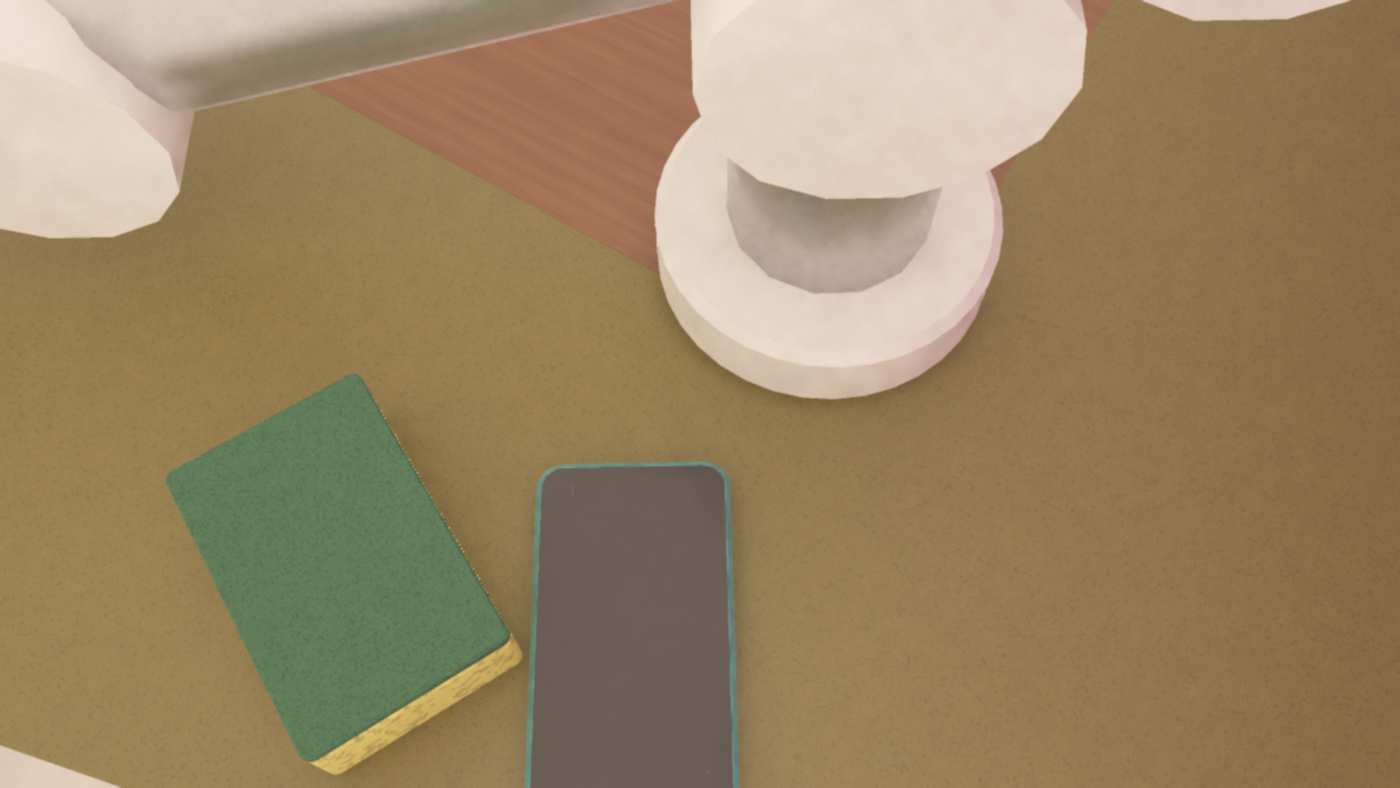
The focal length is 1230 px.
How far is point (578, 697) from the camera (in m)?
0.411
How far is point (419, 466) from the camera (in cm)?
45.5
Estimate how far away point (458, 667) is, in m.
0.390
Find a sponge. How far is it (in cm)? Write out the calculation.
Location: (341, 575)
Edge pixels: (250, 428), (421, 722)
Size in the image = sqrt((421 - 250)**2 + (722 - 428)**2) = 340 px
Real size ~ 11.6 cm
Depth = focal length * real size / size in the image = 1230 * 11.6 / 340 = 42.0 cm
